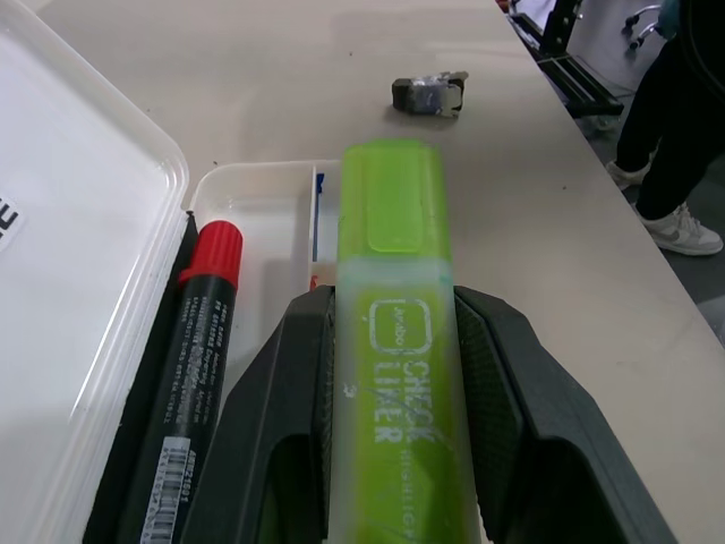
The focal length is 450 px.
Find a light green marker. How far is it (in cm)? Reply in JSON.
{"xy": [390, 329], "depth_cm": 8.4}
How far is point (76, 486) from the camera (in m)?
0.103
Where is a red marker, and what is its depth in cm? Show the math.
Pixel: (198, 341)
Endpoints: (161, 379), (221, 394)
Size in the image = sqrt((221 - 161)^2 + (394 - 379)^2) = 62 px
Physical size ≈ 1.7 cm
Depth = focal length * physical size / size in the image = 450 * 1.7 / 62 = 12.3 cm
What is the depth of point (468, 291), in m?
0.094
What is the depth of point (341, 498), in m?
0.071
